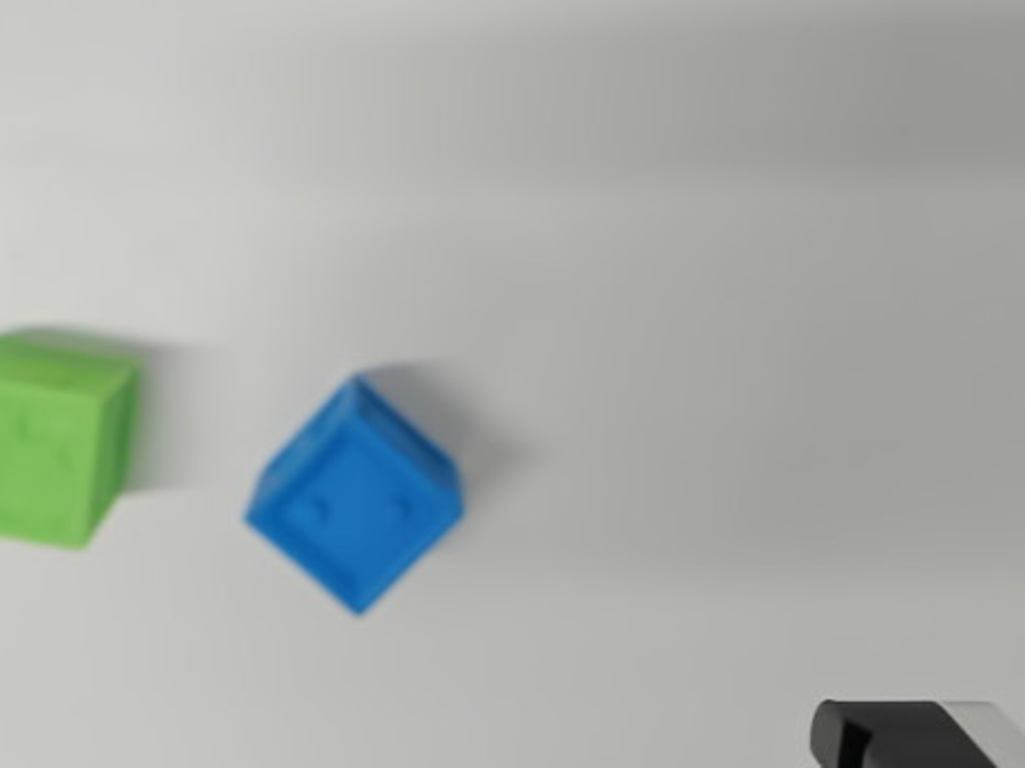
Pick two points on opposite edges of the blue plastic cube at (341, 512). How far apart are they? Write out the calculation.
Actual size ≈ 6.4 cm
Edges: (294, 561), (419, 432)
Size in pixels = √((419 − 294)² + (561 − 432)²) = 180 px
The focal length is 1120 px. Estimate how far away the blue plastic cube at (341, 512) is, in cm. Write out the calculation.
Depth = focal length × actual size / size in pixels = 1120 × 6.4 / 180 = 39.8 cm
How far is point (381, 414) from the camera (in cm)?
39.4
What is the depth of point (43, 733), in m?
0.454
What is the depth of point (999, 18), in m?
0.378
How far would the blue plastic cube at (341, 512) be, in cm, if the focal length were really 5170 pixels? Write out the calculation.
Depth = focal length × actual size / size in pixels = 5170 × 6.4 / 180 = 183.8 cm
